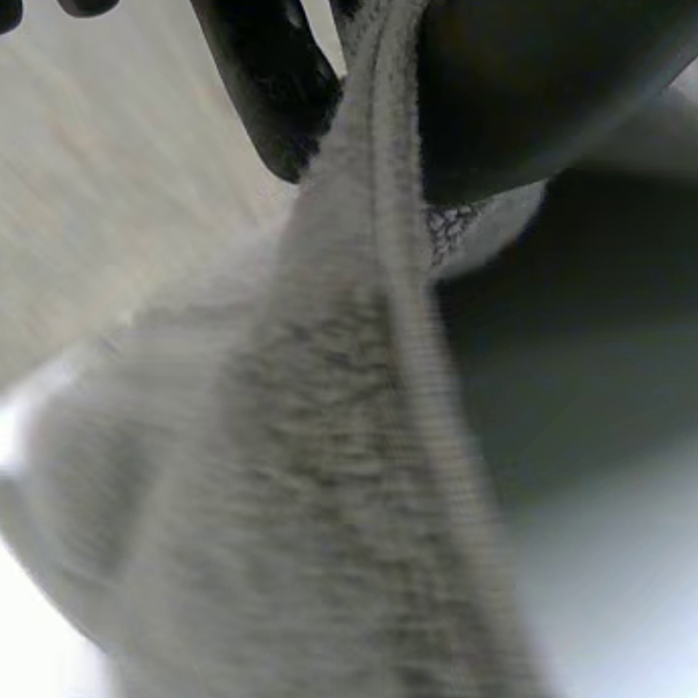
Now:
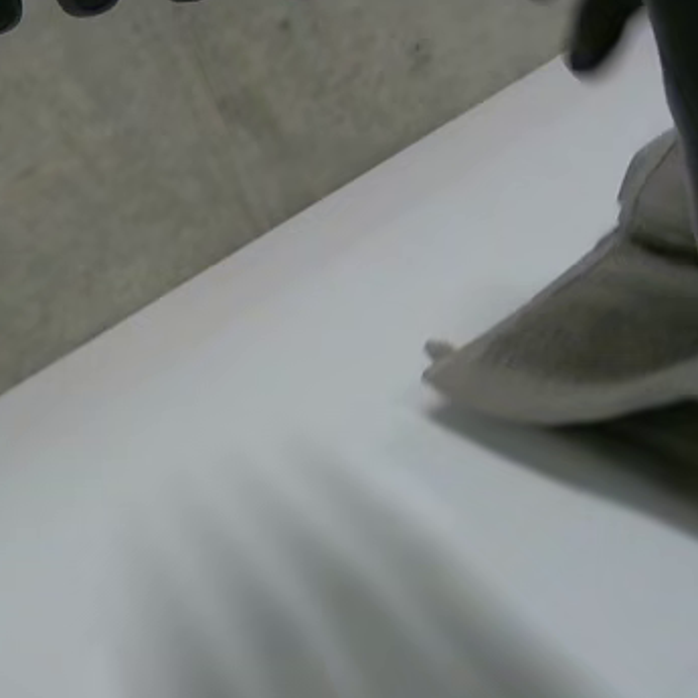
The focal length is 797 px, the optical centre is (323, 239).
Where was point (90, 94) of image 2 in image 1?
[85, 88]
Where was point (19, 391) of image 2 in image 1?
[4, 406]
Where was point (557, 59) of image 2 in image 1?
hidden
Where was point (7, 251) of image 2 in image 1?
out of view
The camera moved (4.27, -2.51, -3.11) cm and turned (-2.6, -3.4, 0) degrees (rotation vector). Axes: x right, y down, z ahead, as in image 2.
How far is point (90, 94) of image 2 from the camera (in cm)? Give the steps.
Match in image 1: (85, 88)
Lens distortion: small
Without the rotation = (85, 88) rotated by (2.6, 3.4, 0) degrees = (134, 53)
Shift in x = 134 − 90 = 44 px
Pixels from centre = 134 − 323 = -189 px
Depth = (focal length × move right − pixels from centre × move ahead) / shift = (797 × 4.27 − (-189) × (-3.11)) / 44 = (3403.19 − 587.79) / 44 = 2815.4 / 44 = 64.0 cm
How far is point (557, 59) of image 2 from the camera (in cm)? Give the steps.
Match in image 1: hidden, so can't triangulate
Estimated depth ≈ 81.3 cm
